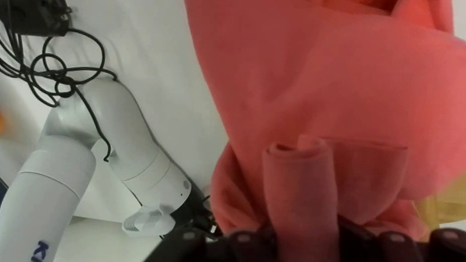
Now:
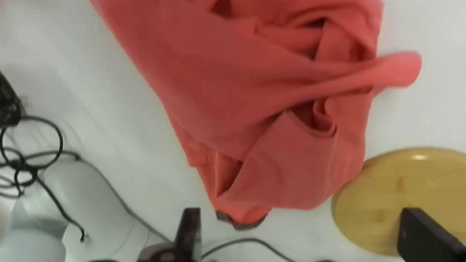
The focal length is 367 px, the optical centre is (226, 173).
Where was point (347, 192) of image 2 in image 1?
hidden
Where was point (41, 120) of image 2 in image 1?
[86, 35]
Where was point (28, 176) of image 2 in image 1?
[67, 88]
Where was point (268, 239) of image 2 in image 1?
hidden
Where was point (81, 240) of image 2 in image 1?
[105, 159]
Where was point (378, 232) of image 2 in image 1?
hidden
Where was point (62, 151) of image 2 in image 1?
[103, 69]
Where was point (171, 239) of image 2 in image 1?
[188, 174]
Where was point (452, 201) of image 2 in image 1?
[464, 175]
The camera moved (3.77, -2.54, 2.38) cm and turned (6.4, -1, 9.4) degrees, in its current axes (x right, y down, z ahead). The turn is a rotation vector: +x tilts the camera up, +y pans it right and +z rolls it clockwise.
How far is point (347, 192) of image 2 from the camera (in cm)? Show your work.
In image 1: hidden, so can't triangulate
Estimated depth ≈ 40.6 cm
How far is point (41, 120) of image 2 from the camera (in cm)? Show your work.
In image 1: (86, 35)
Lens distortion: small
With the camera's turn undone = (86, 35) rotated by (-6.4, 1, -9.4) degrees = (81, 104)
Shift in x = 81 − 41 = 40 px
Pixels from centre = 81 − 226 = -145 px
Depth = (focal length × move right − pixels from centre × move ahead) / shift = (367 × 3.77 − (-145) × 2.38) / 40 = (1383.59 − (-345.1)) / 40 = 1728.69 / 40 = 43.2 cm
